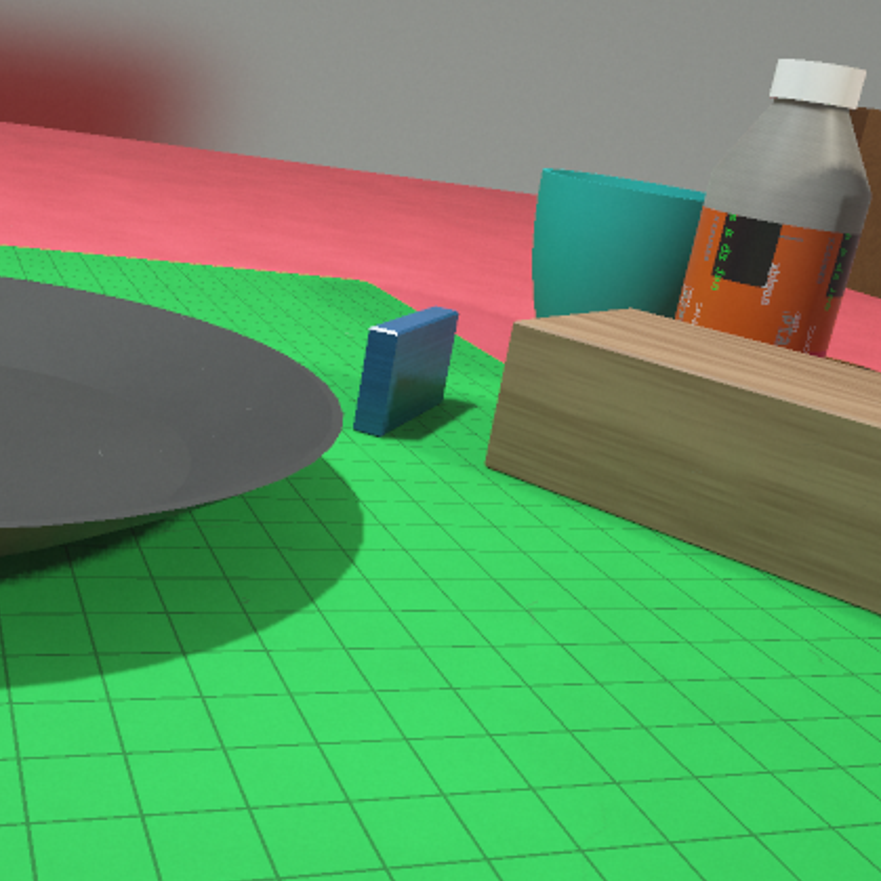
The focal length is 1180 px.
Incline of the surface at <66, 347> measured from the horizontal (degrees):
30 deg
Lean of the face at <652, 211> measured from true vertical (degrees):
1 deg
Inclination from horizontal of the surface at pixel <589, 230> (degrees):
86 deg
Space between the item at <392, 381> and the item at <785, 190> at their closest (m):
0.094 metres
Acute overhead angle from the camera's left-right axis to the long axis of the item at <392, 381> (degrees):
71 deg
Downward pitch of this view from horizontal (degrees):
16 deg
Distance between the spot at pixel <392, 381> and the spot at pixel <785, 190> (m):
0.161 metres
